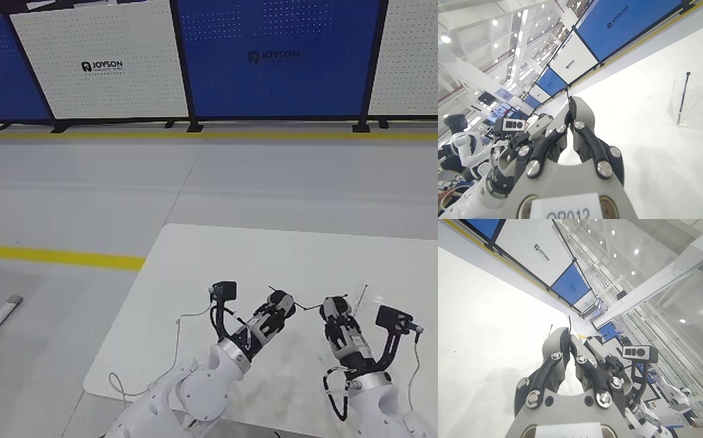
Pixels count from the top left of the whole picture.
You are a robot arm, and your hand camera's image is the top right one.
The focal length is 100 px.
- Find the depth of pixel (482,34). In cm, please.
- Estimated at 438.6 centimetres.
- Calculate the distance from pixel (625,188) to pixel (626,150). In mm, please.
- Straight line: 68 millimetres.
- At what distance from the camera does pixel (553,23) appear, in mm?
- Depth: 6204 millimetres.
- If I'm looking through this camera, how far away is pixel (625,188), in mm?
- It's 170 millimetres away.
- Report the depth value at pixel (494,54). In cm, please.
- 536.1 centimetres, roughly.
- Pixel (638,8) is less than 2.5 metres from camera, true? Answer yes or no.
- yes
